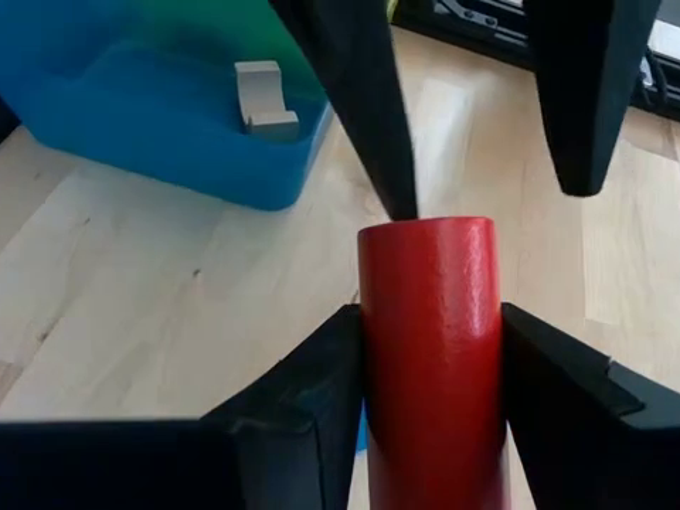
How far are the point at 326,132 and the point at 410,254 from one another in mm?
258

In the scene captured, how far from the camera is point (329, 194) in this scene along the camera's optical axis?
308 millimetres

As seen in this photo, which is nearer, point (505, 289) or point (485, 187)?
point (505, 289)

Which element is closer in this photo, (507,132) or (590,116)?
(590,116)

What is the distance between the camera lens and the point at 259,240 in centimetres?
28.1

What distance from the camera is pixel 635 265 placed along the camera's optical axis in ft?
1.03

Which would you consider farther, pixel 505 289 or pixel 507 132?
pixel 507 132

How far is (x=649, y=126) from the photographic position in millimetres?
412

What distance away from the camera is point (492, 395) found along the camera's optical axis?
86 millimetres

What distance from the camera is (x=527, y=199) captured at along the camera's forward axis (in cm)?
33.4

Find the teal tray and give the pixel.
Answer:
(140, 98)

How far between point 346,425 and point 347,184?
0.808 feet

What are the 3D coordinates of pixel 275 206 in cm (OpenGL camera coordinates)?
(-3.9, 3.0, -28.8)

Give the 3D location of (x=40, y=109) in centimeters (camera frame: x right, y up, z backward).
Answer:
(-16.4, 8.0, -26.6)

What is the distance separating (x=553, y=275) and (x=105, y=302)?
10.58 inches

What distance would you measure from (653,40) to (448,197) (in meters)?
0.39

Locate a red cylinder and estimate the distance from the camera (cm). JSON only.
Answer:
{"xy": [432, 347], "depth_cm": 8.4}

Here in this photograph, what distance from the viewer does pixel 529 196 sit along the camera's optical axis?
13.24 inches

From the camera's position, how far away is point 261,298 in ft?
0.85
